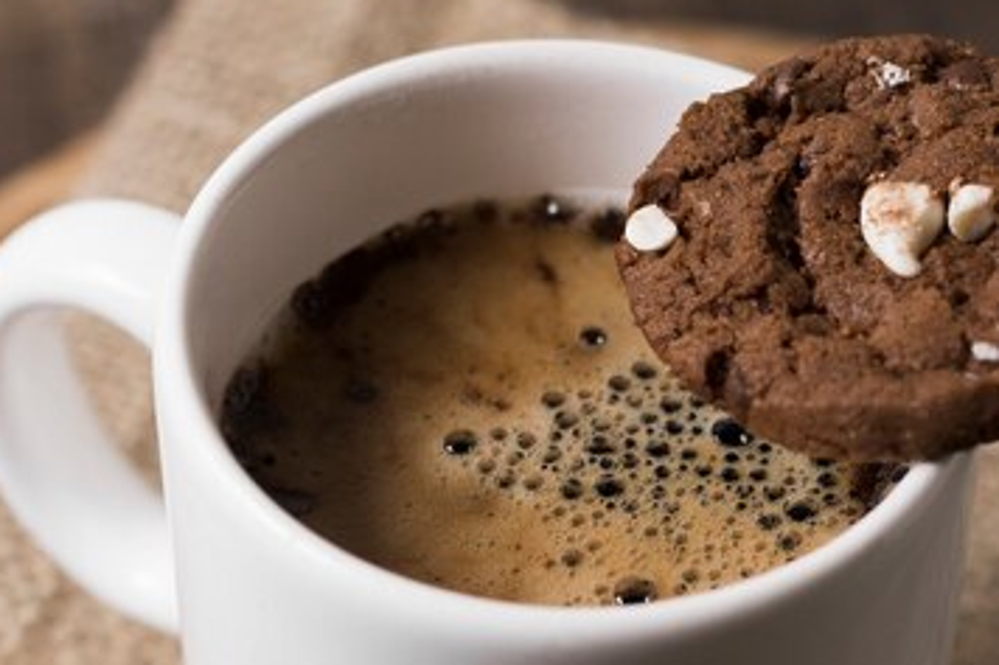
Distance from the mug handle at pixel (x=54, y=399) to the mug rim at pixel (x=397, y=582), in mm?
roughly 90 millimeters
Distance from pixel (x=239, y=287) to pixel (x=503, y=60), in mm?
roughly 37 millimeters
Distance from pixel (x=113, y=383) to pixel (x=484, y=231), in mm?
roughly 95 millimeters
